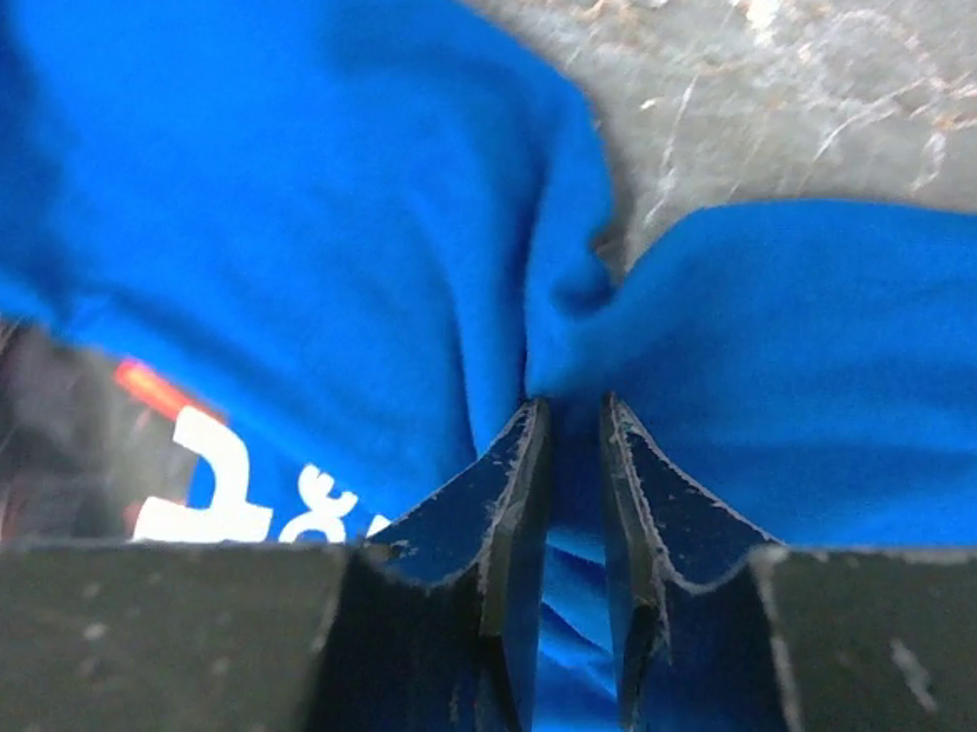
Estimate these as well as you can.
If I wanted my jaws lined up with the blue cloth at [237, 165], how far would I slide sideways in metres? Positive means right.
-0.066
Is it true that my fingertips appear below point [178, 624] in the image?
no
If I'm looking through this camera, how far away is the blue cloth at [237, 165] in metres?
0.142
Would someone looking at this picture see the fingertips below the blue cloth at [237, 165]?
yes
